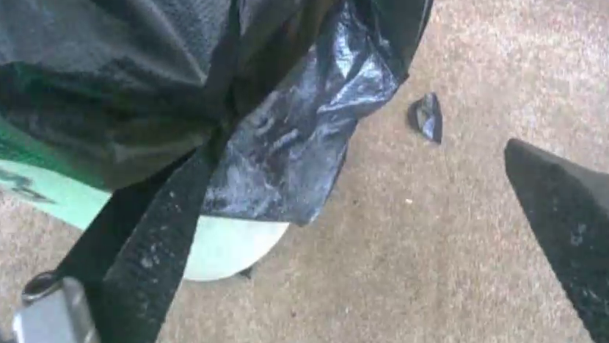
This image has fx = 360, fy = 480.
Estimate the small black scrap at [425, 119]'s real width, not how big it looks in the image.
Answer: about 1.5 inches
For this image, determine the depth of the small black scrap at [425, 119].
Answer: about 16.5 inches
